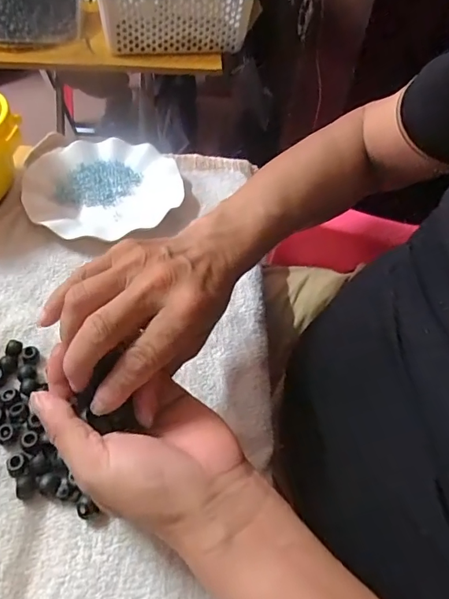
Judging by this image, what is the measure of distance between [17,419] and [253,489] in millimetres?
185

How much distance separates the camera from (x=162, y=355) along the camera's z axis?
0.868 feet

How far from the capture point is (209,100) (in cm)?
126.6

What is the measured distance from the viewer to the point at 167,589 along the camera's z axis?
0.30 m

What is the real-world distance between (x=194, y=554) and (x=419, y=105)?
353 millimetres

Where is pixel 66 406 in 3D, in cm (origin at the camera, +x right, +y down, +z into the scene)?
(-9.7, 6.3, 27.7)

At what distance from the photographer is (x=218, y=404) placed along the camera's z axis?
14.99 inches

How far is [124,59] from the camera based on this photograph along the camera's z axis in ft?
2.65

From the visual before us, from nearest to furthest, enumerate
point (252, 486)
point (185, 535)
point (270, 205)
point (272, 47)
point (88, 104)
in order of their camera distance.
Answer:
point (185, 535)
point (252, 486)
point (270, 205)
point (272, 47)
point (88, 104)

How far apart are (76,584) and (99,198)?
1.223 feet

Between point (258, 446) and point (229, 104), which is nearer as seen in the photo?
point (258, 446)

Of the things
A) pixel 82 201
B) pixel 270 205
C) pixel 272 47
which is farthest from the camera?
pixel 272 47

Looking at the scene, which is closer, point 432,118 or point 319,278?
point 432,118

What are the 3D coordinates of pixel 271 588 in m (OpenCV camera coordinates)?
(0.021, 0.138, 0.249)

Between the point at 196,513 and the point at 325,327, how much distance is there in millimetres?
214

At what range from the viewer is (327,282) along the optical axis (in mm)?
536

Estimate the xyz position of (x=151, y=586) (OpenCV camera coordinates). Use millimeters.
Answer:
(-47, 172, 303)

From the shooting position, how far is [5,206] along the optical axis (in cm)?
47.6

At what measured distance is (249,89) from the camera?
1291 mm

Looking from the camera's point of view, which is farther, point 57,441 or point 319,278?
point 319,278

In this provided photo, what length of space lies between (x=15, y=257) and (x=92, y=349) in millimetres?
247

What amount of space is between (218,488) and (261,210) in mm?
195

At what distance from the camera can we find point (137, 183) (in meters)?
0.54
